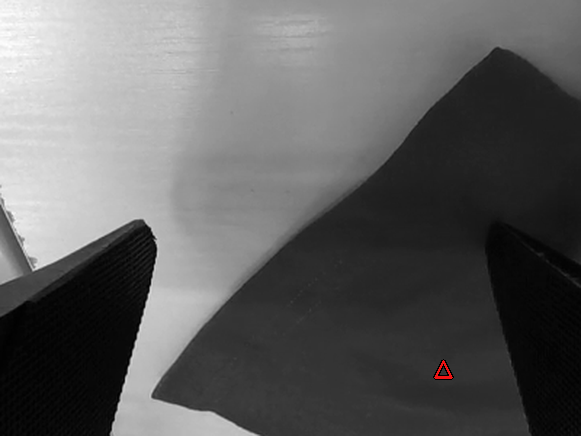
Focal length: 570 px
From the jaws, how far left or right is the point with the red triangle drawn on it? From here, 40mm right.
